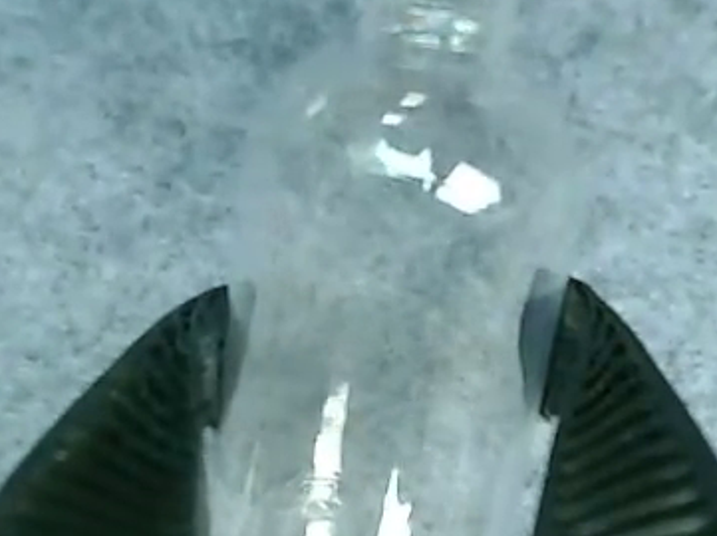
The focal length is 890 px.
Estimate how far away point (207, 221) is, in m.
0.132
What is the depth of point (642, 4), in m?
0.116
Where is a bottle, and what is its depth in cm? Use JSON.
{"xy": [376, 461], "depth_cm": 13.9}
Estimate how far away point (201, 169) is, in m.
0.129
